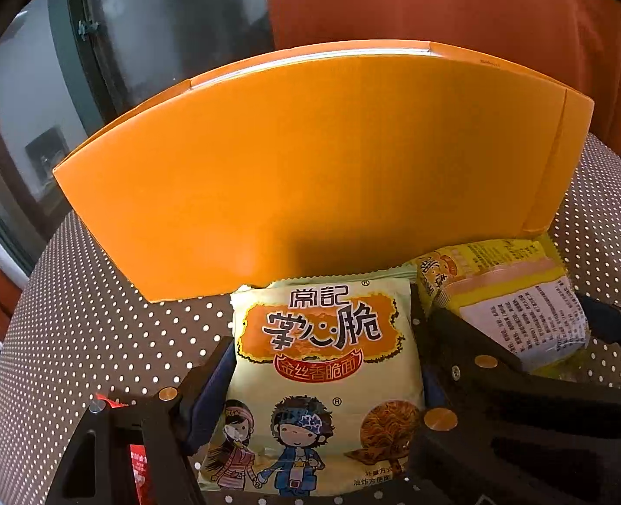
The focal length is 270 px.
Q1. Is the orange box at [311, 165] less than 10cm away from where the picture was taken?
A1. Yep.

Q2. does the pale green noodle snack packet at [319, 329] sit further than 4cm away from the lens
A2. Yep.

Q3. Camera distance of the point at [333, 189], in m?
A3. About 0.090m.

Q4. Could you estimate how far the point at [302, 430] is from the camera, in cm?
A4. About 7.1cm.

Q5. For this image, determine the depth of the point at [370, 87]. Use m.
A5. About 0.063m.

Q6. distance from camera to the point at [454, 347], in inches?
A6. About 3.0in.

